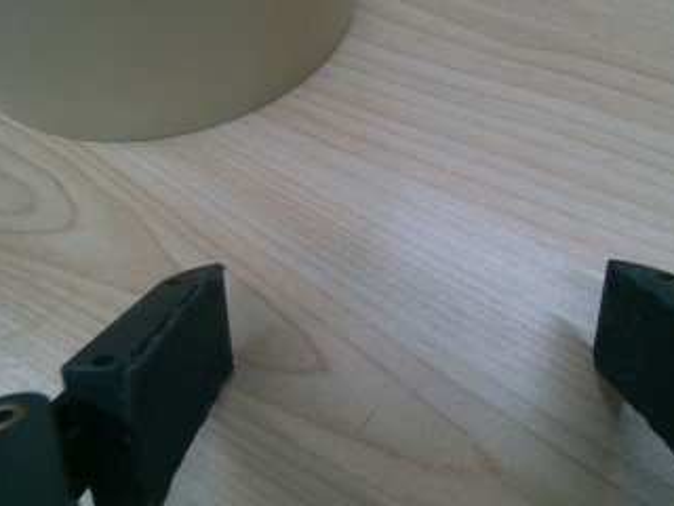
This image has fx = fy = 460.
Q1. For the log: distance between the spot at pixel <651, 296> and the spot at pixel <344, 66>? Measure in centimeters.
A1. The distance is about 11 cm.

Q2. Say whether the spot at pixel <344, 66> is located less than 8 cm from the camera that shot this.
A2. no

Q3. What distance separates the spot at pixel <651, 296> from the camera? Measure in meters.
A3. I'd estimate 0.07 m.

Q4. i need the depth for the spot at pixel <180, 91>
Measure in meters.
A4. The camera is 0.12 m from the spot at pixel <180, 91>.

